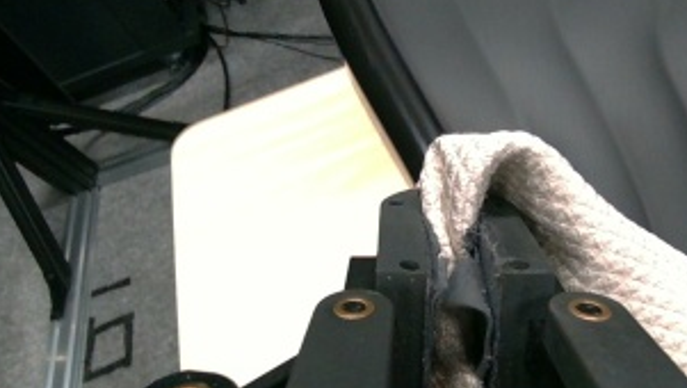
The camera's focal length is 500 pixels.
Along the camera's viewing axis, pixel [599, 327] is 6.4 centimeters out.
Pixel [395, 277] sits 7.8 centimeters from the camera.
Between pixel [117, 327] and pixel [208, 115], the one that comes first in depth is pixel [117, 327].
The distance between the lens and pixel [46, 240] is 117.6 centimeters.
